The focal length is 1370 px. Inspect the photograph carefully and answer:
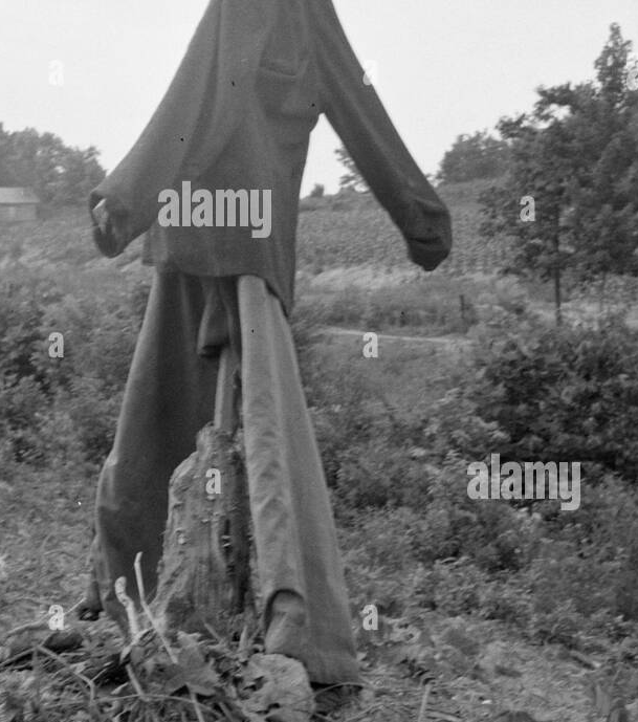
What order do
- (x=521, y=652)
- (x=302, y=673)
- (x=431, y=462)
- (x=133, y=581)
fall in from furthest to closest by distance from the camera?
1. (x=431, y=462)
2. (x=521, y=652)
3. (x=133, y=581)
4. (x=302, y=673)

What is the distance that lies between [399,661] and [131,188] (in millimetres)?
2068

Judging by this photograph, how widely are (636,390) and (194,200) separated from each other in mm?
6041

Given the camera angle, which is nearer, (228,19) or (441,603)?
(228,19)

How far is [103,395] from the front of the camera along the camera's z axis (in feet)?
29.9

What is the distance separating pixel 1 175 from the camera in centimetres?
1780

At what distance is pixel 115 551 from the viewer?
4.16 m

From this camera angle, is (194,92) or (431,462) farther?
(431,462)

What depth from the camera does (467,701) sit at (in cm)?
471

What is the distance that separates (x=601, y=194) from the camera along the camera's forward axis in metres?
15.9

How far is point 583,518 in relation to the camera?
8270mm

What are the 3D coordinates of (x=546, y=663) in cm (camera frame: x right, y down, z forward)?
(91, 121, 571)

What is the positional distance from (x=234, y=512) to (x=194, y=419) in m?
0.35

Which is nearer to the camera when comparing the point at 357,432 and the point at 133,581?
the point at 133,581

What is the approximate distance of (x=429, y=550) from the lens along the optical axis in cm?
741

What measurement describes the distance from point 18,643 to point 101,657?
38 centimetres

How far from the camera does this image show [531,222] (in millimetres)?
16079

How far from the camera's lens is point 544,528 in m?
8.14

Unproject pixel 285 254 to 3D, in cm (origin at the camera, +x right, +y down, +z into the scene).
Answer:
(-10, -31, 393)

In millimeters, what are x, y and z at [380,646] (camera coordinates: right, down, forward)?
(200, 937, 4646)

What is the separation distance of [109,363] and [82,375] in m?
0.32

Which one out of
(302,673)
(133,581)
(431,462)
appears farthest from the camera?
(431,462)

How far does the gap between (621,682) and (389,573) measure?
167 cm
